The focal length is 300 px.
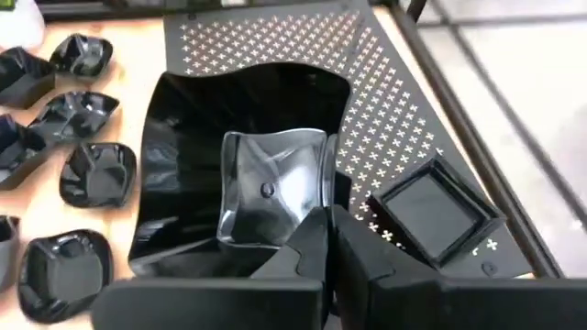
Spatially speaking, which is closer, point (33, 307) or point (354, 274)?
point (354, 274)

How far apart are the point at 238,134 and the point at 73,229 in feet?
1.06

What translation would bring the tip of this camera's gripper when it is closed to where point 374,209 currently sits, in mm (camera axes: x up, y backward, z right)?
(-12, -103, 47)

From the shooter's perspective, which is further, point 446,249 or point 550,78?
point 550,78

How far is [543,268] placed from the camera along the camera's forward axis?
34.4cm

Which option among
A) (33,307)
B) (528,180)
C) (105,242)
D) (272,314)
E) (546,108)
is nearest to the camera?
(272,314)

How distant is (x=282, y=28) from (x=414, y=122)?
0.927 feet

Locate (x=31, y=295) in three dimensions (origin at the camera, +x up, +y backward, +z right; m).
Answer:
(-0.120, -0.275, -0.245)

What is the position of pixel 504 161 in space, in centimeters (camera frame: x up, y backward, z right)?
(2.5, -145.3, 103.6)

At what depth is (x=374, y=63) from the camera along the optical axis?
501 mm

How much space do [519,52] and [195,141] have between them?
2.34m

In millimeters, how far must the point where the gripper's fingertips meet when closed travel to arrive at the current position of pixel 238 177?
41

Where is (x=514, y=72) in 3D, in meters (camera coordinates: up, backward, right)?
(0.558, -1.748, 1.303)

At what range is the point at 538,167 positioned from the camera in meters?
1.45

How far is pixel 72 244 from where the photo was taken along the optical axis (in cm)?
30.9

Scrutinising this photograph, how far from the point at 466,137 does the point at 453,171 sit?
25.7cm

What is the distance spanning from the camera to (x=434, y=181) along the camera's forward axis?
229 mm

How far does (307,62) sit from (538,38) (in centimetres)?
221.0

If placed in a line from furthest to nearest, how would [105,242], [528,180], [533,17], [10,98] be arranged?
1. [533,17]
2. [528,180]
3. [10,98]
4. [105,242]

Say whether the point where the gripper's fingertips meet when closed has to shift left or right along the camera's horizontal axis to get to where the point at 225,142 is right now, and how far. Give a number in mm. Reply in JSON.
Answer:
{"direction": "left", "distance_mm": 41}

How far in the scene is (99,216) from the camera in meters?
0.35

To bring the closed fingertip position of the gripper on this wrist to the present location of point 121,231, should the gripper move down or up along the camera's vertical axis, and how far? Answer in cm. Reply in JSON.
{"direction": "down", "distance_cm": 5.6}

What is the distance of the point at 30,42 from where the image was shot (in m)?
0.46

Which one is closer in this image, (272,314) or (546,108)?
(272,314)

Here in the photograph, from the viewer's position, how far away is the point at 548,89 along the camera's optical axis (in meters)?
1.70

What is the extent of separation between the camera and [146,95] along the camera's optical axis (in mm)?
439

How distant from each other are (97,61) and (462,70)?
6.130 ft
